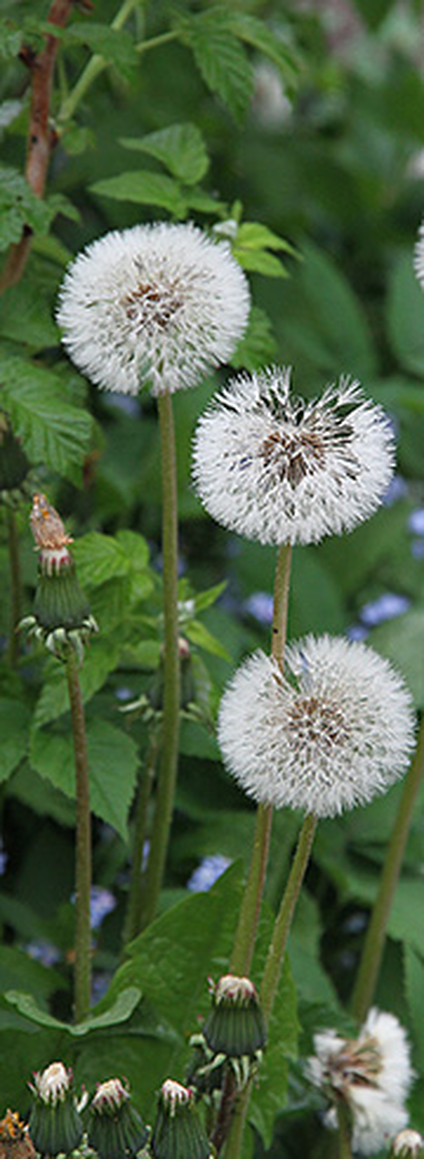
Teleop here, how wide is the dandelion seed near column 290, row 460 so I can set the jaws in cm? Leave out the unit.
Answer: 4.1
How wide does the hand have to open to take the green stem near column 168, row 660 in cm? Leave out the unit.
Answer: 0.4
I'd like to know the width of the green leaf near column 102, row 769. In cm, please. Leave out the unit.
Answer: 2.1
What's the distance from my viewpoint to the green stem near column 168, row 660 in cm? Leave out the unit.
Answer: 53.3
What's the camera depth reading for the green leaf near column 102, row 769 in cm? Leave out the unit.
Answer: 54.7
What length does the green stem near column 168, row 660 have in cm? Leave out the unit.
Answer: 14.0
